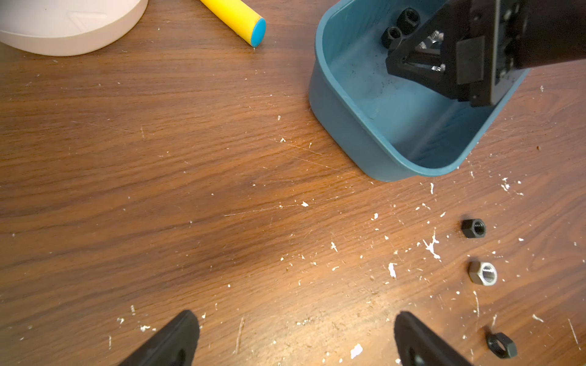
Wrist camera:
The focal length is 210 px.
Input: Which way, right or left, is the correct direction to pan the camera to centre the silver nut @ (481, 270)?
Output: Right
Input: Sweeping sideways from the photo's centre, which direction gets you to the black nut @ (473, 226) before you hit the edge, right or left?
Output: Right
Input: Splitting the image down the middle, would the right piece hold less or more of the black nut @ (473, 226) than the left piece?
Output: More
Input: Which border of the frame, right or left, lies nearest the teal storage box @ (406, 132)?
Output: Right
